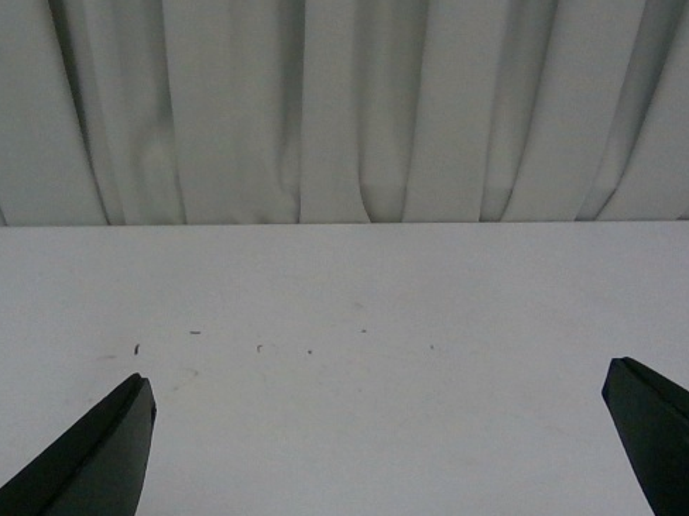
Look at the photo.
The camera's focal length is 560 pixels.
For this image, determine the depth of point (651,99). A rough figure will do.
Around 24 inches
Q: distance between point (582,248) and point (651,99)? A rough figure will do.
Around 7 inches
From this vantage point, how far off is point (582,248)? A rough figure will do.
Around 26 inches
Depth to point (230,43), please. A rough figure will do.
Around 21 inches
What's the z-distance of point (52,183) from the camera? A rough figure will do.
Around 24 inches
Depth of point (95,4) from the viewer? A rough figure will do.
Around 20 inches
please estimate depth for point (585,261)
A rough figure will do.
Around 25 inches
